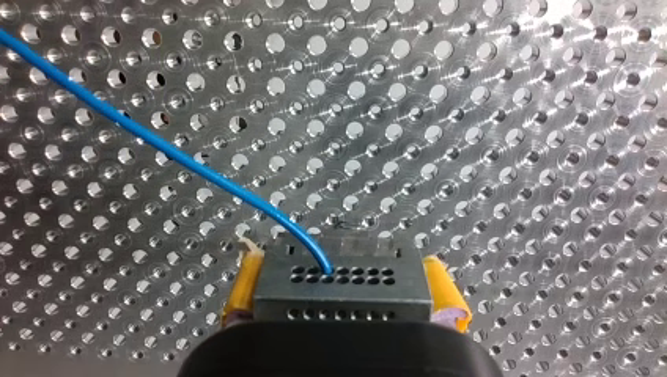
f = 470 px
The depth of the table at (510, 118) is 23cm.
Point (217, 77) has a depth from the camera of 24cm.
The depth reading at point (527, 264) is 26cm.
